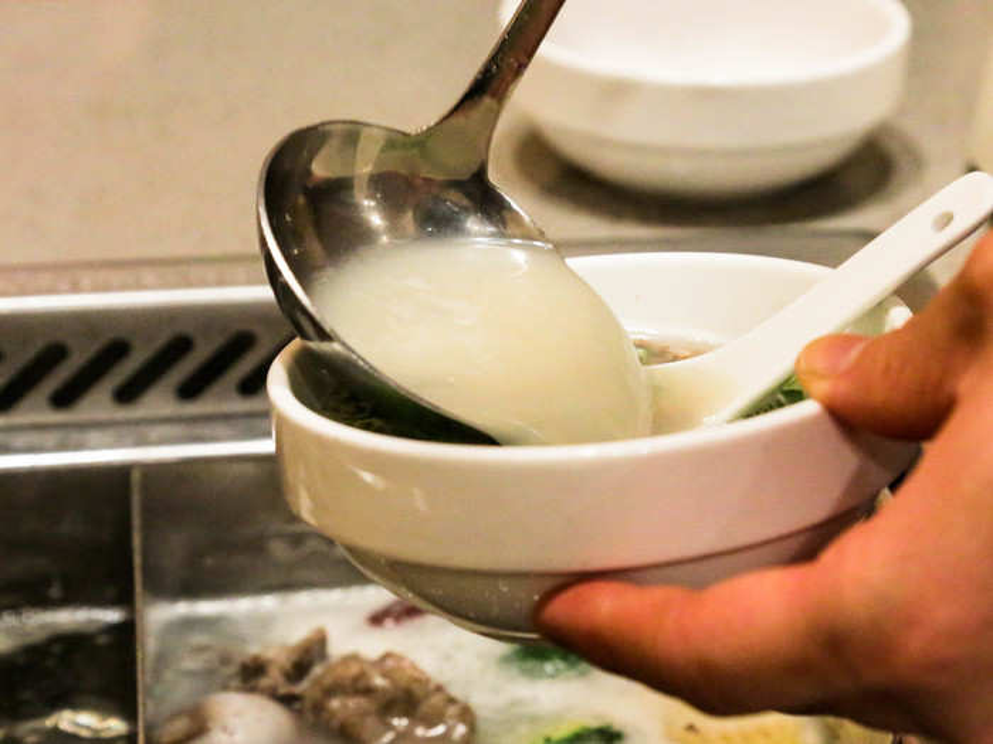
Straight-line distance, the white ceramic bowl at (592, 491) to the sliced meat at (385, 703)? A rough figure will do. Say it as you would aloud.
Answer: Twenty-four centimetres.
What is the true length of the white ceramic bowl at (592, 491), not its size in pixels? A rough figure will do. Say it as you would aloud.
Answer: Ten centimetres.
